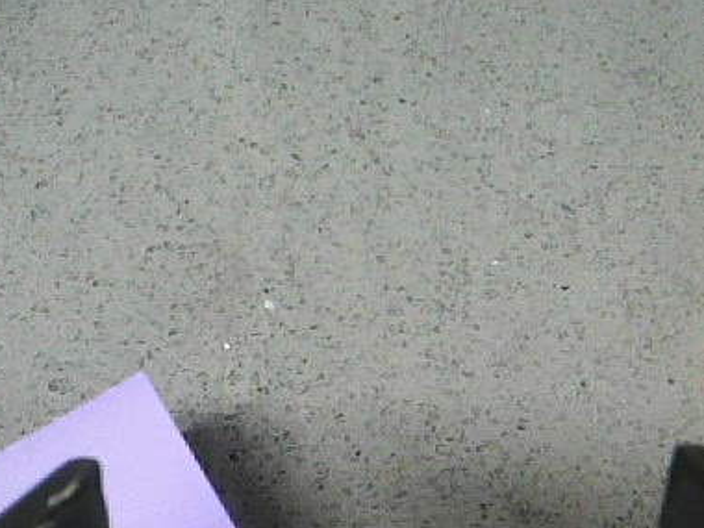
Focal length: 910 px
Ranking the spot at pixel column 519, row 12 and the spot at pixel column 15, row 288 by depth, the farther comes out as the spot at pixel column 519, row 12.
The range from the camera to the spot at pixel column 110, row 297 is 32.7 centimeters.
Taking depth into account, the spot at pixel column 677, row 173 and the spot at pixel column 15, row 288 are 24.9 centimeters apart.
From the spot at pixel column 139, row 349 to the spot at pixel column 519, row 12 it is 20.9 centimeters.
